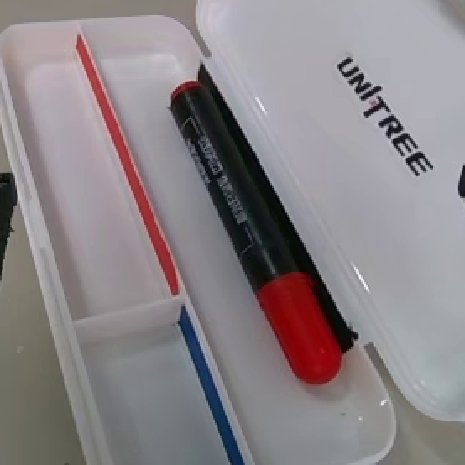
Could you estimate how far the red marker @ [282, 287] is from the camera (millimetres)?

Roughly 214 mm.

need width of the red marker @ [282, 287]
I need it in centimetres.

Roughly 1.6 cm.

